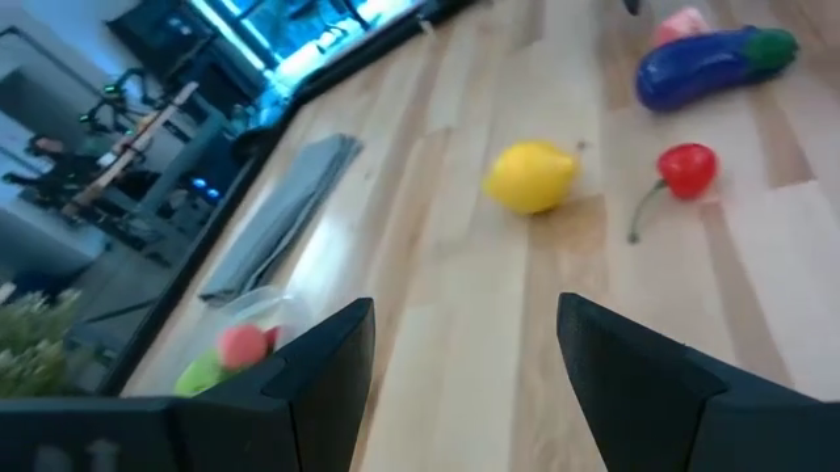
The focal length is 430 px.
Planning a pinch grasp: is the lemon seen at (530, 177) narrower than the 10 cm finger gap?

Yes

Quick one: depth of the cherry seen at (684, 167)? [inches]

About 8.2 in

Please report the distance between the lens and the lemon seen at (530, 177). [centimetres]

About 25.0 cm

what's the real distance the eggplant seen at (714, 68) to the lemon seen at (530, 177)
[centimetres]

About 11.5 cm

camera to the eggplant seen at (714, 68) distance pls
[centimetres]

About 23.2 cm

